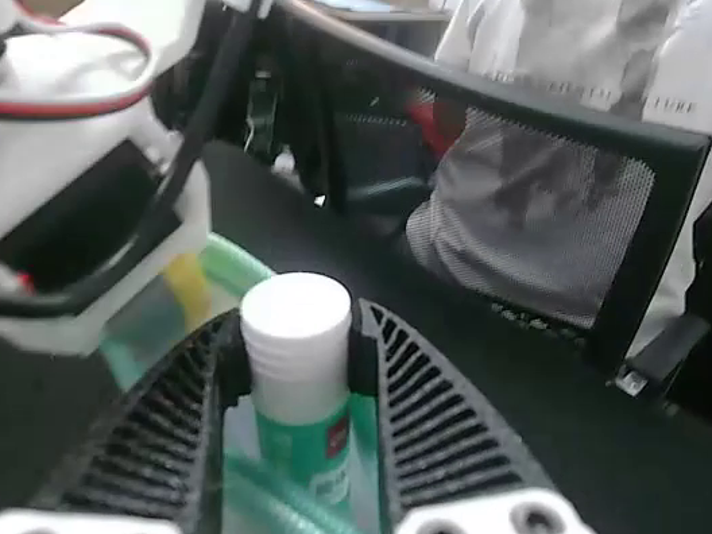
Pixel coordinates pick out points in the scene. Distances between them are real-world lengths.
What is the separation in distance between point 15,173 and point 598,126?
436mm

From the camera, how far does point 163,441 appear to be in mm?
93

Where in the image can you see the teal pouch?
[298,518]

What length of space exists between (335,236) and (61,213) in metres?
0.474

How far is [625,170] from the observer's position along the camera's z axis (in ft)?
1.772

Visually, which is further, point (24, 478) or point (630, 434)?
point (630, 434)

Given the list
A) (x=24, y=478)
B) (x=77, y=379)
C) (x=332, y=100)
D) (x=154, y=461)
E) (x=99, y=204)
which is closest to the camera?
(x=154, y=461)

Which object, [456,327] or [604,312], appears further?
[604,312]

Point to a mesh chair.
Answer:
(506, 200)

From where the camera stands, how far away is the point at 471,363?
18.39 inches

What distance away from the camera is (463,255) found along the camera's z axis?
0.735 m

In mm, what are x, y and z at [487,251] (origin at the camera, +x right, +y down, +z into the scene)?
(151, -18, 706)

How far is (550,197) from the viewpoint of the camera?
2.016 ft

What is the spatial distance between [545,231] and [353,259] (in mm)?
212

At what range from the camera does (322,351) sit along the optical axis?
0.409 feet

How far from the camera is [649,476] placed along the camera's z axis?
39.8 centimetres

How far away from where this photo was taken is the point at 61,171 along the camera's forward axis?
0.413 ft

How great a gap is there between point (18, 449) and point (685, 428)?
1.418 feet

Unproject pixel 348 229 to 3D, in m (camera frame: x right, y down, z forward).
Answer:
(-0.008, -0.038, 0.617)

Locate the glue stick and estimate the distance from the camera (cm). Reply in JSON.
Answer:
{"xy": [298, 383], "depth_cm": 12.7}
